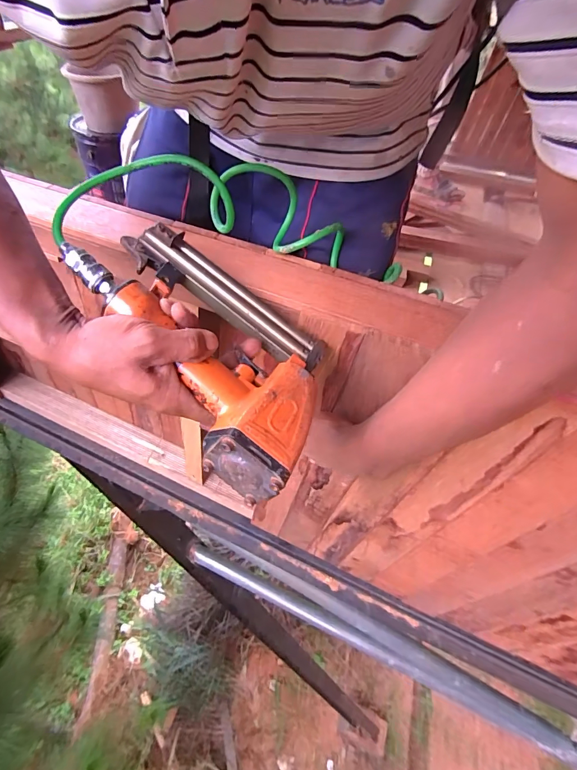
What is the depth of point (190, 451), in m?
0.780
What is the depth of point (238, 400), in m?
0.318
